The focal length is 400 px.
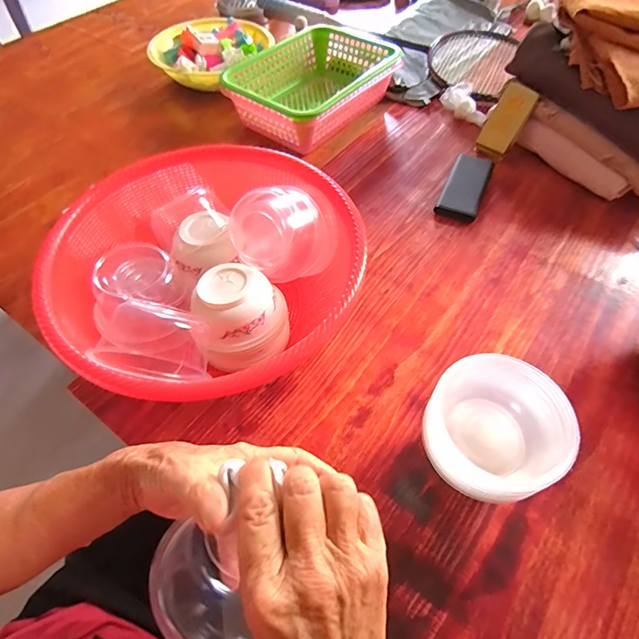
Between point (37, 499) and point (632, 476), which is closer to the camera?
point (37, 499)

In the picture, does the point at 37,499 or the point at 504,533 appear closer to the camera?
the point at 37,499

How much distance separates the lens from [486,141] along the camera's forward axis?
70.0 centimetres

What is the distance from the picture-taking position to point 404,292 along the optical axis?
0.548 meters

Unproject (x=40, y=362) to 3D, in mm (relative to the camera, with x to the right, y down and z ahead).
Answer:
(-719, 111, 1032)

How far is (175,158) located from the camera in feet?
1.729

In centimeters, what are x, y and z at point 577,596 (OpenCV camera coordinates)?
(23.1, 24.8, 35.9)

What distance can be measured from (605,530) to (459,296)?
0.293 meters

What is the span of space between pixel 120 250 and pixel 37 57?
0.867 meters

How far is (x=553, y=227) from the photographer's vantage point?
0.610 m

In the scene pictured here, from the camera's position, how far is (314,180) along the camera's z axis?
1.664 ft

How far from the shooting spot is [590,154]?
0.628 metres

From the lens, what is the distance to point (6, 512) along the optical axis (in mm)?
277

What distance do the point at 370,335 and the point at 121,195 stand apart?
0.406 m

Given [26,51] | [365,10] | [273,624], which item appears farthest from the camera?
[365,10]

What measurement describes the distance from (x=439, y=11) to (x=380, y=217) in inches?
28.06

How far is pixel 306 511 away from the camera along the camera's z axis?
0.677 feet

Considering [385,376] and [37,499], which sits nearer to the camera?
[37,499]

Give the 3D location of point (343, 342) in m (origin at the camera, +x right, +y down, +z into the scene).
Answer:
(0.030, 0.029, 0.506)

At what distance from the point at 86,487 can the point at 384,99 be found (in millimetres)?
828

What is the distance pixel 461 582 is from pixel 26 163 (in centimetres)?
90.3

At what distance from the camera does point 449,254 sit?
0.583m

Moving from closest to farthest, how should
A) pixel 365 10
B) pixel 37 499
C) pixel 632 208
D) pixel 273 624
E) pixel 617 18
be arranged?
pixel 273 624, pixel 37 499, pixel 617 18, pixel 632 208, pixel 365 10
